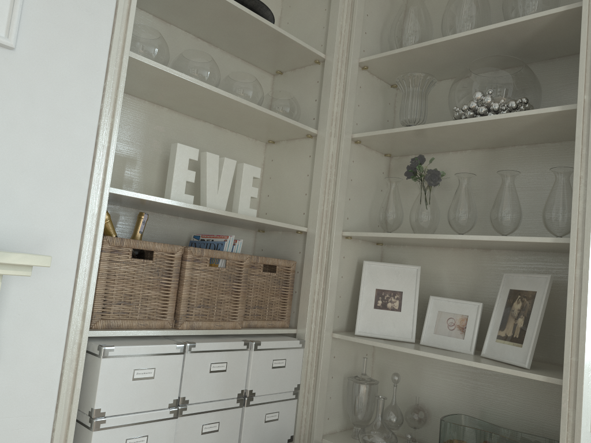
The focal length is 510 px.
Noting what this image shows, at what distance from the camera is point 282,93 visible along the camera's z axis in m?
2.08

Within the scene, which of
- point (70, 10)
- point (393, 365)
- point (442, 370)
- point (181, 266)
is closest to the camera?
point (70, 10)

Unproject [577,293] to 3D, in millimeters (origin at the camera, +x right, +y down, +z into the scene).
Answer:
(787, 202, 1429)

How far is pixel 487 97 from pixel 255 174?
0.88 metres

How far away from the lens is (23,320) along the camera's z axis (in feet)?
4.12

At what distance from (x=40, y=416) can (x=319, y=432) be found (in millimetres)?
1065

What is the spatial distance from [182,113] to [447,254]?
1.22 m

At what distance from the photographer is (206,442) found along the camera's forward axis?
1.64m

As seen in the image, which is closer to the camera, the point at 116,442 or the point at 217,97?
the point at 116,442

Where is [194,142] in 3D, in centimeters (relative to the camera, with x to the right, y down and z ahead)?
(-41, -32, 207)

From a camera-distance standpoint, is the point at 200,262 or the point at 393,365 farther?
the point at 393,365

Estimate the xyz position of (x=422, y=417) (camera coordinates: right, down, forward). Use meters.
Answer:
(0.50, 0.77, 2.01)

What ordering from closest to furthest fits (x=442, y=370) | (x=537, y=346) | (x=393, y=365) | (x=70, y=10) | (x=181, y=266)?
1. (x=70, y=10)
2. (x=181, y=266)
3. (x=537, y=346)
4. (x=442, y=370)
5. (x=393, y=365)

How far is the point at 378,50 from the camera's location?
7.54 ft

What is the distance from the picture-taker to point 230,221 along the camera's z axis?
1967 millimetres

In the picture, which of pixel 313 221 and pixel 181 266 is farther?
pixel 313 221

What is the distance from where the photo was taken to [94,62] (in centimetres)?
138

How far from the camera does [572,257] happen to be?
144cm

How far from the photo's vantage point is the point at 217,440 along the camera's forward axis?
5.46 ft

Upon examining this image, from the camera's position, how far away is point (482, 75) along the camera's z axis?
1.77 metres

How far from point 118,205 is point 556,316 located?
1598mm

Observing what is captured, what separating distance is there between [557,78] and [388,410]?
144 cm

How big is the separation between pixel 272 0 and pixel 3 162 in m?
1.58
